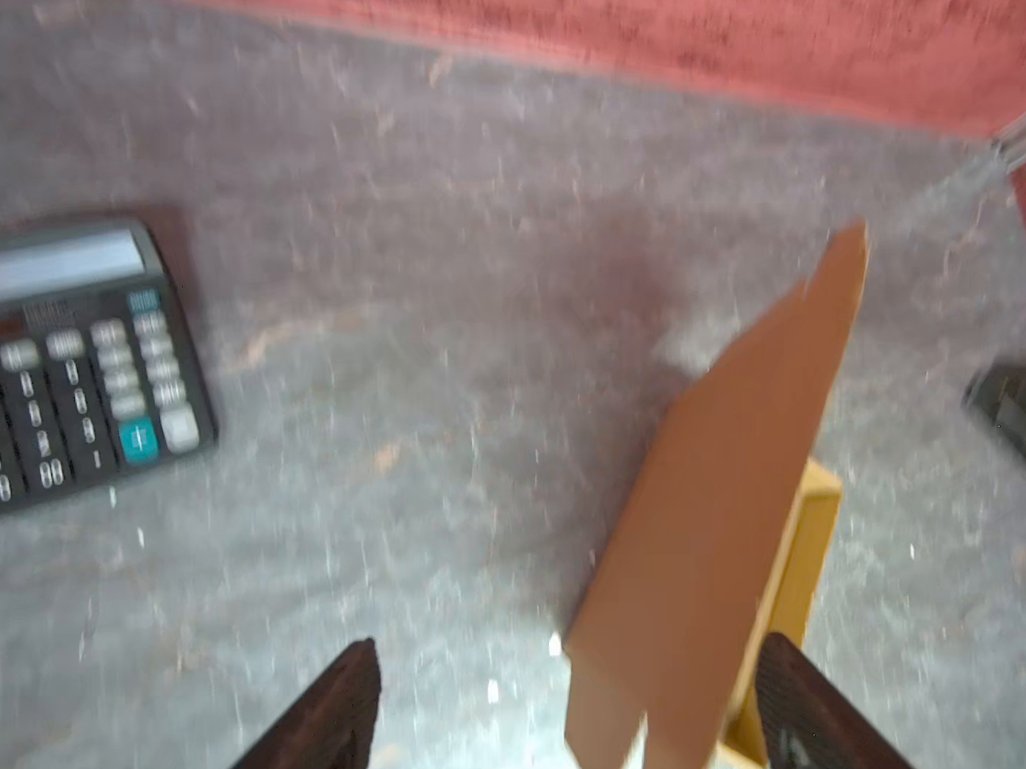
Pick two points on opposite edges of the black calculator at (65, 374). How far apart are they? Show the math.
Actual size ≈ 14.4 cm
Edge pixels: (19, 234), (102, 483)
Size in the image = √((102 − 19)² + (483 − 234)²) = 262 px
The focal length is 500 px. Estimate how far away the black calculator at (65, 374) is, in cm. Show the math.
Depth = focal length × actual size / size in the image = 500 × 14.4 / 262 = 27.5 cm
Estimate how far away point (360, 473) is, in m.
0.340
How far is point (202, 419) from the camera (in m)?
0.312
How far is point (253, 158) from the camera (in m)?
0.379
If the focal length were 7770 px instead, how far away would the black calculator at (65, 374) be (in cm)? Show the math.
Depth = focal length × actual size / size in the image = 7770 × 14.4 / 262 = 427.1 cm
